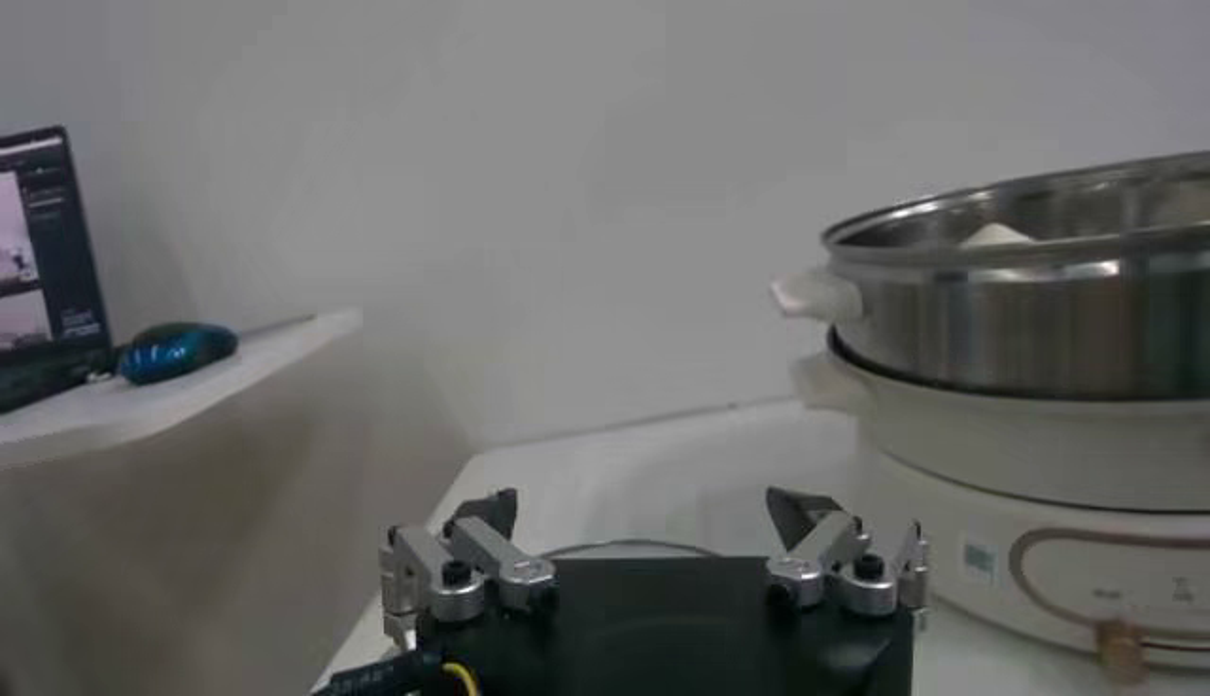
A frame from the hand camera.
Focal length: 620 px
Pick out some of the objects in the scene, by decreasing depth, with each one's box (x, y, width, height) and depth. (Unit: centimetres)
1. black laptop: [0, 127, 112, 285], 67.0 cm
2. blue computer mouse: [117, 322, 121, 62], 46.3 cm
3. white shelf: [0, 310, 361, 159], 38.7 cm
4. white electric cooker: [794, 354, 416, 314], 29.7 cm
5. stainless steel steamer pot: [773, 153, 437, 248], 26.2 cm

